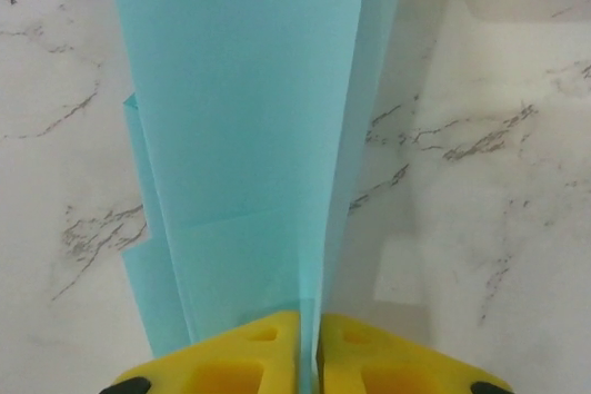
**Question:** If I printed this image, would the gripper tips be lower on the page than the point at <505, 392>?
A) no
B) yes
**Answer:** A) no

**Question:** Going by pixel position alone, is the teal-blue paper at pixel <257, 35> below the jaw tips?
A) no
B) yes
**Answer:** A) no

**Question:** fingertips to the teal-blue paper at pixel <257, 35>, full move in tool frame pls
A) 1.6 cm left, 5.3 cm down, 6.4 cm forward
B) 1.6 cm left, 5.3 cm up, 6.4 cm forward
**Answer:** B) 1.6 cm left, 5.3 cm up, 6.4 cm forward

